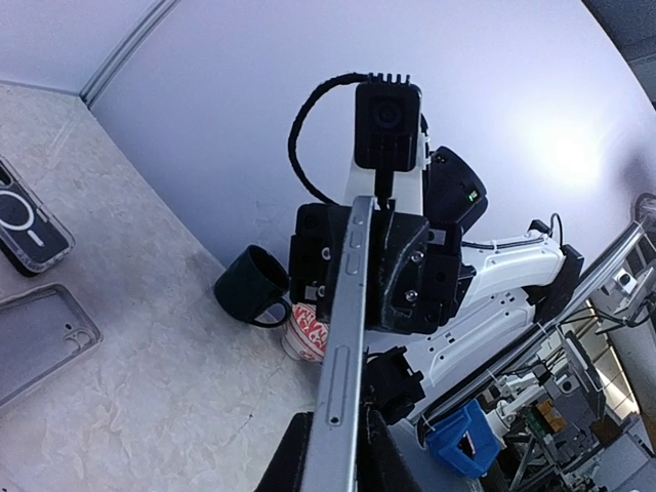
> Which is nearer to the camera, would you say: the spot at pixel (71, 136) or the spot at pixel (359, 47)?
The spot at pixel (71, 136).
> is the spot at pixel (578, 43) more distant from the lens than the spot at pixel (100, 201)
Yes.
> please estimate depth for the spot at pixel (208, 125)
Around 62.8 centimetres.
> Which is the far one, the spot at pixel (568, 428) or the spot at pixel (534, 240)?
The spot at pixel (568, 428).
